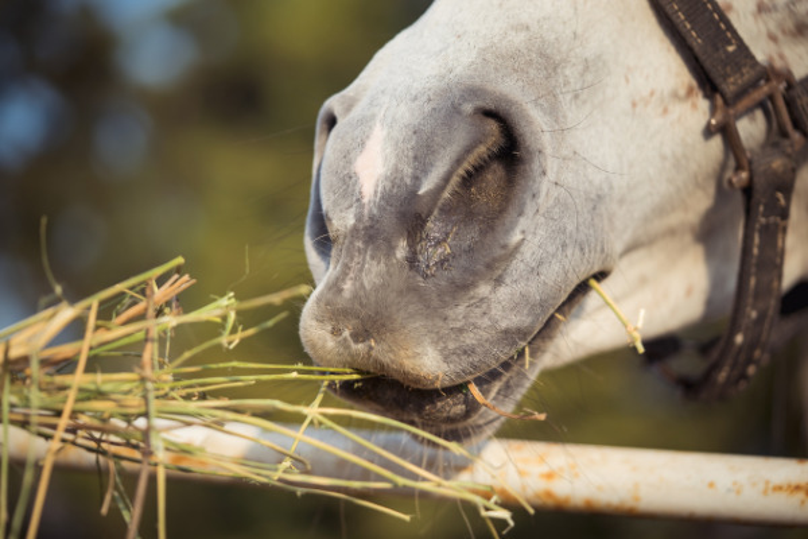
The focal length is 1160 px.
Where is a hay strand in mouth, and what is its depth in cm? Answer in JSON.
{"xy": [500, 410], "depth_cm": 40.3}
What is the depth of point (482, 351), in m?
0.40
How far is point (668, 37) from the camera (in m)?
0.47
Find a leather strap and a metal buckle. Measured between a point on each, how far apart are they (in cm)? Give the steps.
Leather strap: pixel (754, 278), depth: about 49.9 cm
Metal buckle: pixel (744, 107), depth: about 47.1 cm
Gap across the image: about 7.1 cm
Depth gap = 49.9 - 47.1 = 2.8 cm
Distance = sqrt(gap across the image^2 + depth gap^2) = sqrt(7.1^2 + 2.8^2) = 7.6 cm
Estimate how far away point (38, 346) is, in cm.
34.4
